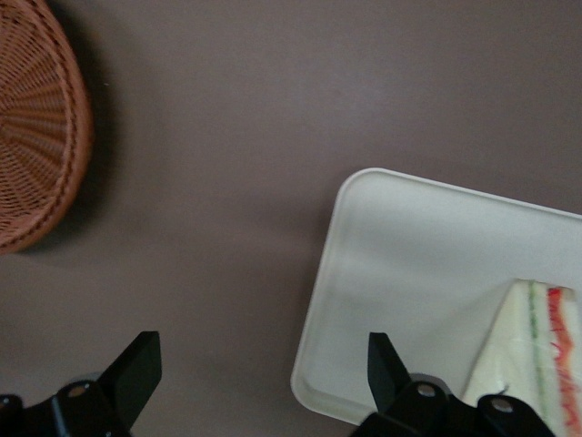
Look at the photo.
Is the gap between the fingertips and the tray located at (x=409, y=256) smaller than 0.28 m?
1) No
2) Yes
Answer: 2) Yes
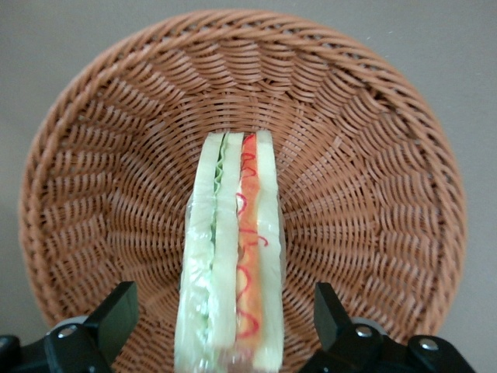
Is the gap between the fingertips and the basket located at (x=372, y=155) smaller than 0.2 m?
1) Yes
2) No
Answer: 1) Yes
